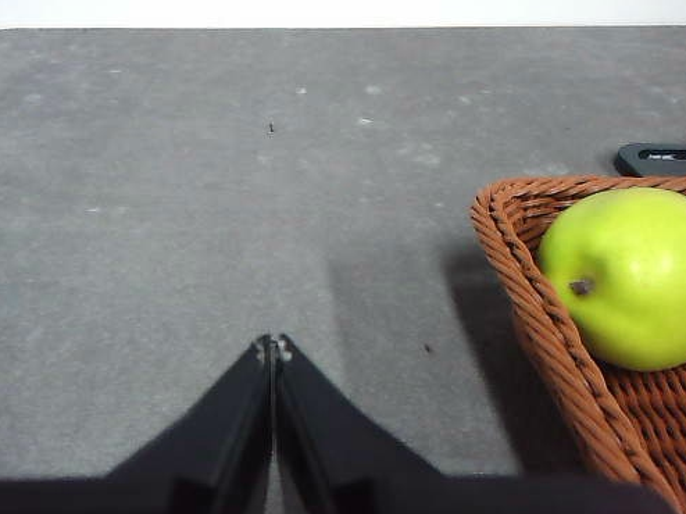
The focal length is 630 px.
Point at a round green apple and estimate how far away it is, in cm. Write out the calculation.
Position in the image: (621, 254)
Edge pixels: (622, 189), (622, 366)
Apparent size = 366 - 189 = 177 px
Physical size ≈ 6.9 cm
Distance from the camera = focal length * physical size / apparent size = 630 * 6.9 / 177 = 24.6 cm
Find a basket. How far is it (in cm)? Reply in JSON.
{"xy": [665, 439], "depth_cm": 23.9}
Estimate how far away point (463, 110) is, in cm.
53.7
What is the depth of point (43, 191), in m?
0.417
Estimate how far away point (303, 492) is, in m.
0.093
